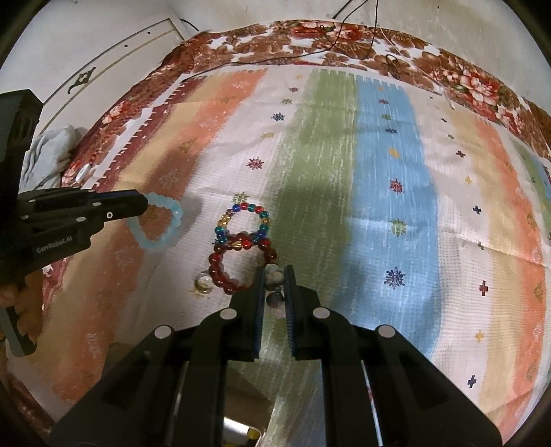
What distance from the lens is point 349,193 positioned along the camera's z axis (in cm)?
24.3

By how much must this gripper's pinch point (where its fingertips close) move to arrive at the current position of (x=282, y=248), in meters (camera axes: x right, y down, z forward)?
(0.006, -0.009, 0.090)

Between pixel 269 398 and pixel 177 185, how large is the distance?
0.948 ft

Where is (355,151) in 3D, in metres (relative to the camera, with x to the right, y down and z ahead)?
(0.114, -0.102, 0.274)

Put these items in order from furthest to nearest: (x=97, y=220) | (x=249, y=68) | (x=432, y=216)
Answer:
(x=249, y=68) > (x=432, y=216) > (x=97, y=220)

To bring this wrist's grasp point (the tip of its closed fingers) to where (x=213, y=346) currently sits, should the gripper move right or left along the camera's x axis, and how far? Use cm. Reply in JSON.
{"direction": "left", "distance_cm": 2.3}

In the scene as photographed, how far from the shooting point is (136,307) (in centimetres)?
19.5

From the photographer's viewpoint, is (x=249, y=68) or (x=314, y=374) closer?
(x=314, y=374)

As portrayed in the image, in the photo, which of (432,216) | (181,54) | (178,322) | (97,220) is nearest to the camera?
(97,220)

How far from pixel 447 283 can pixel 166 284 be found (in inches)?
12.40

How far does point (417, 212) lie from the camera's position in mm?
215

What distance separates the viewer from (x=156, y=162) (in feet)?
1.043

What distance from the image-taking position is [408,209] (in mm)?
219

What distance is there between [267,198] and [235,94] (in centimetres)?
29.9

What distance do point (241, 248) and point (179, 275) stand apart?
77 millimetres

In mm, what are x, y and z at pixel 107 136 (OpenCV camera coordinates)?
(-466, -240, 413)

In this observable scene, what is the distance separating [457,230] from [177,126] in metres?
0.509

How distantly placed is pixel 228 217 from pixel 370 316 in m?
0.189

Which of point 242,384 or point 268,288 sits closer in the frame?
point 268,288

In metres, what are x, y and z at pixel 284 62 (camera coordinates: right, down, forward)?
(0.024, -0.440, 0.460)

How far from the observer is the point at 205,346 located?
2.43 inches

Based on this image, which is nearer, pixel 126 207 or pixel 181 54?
pixel 126 207

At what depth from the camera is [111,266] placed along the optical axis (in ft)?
0.737

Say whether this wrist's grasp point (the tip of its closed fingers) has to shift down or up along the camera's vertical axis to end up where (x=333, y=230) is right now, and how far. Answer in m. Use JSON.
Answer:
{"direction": "up", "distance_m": 0.028}

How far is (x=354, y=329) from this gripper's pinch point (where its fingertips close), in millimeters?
63

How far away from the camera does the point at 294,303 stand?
0.297ft

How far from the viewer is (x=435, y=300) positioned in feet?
0.539
